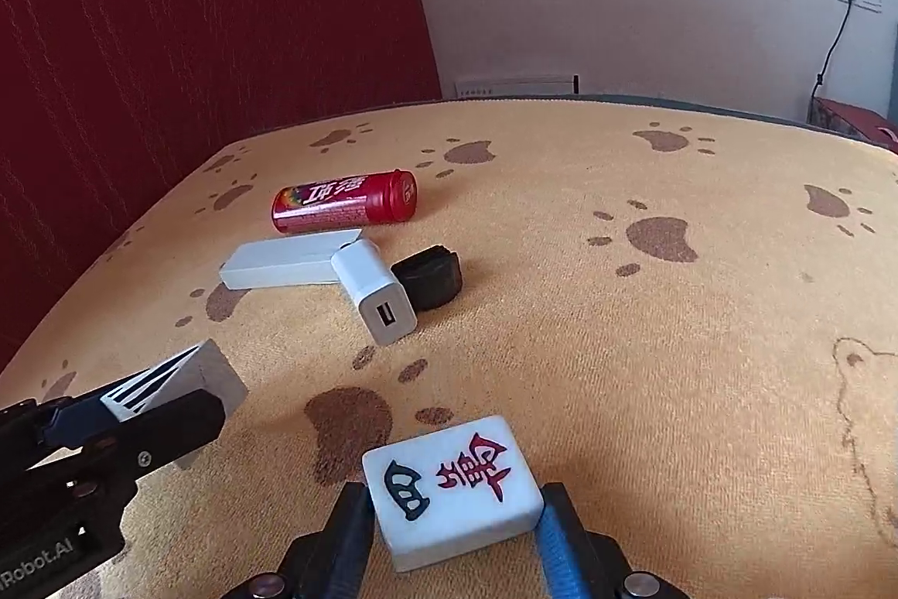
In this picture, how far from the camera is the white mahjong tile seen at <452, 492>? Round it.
Its depth is about 11 cm.
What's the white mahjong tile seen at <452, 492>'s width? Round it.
Just about 4 cm.
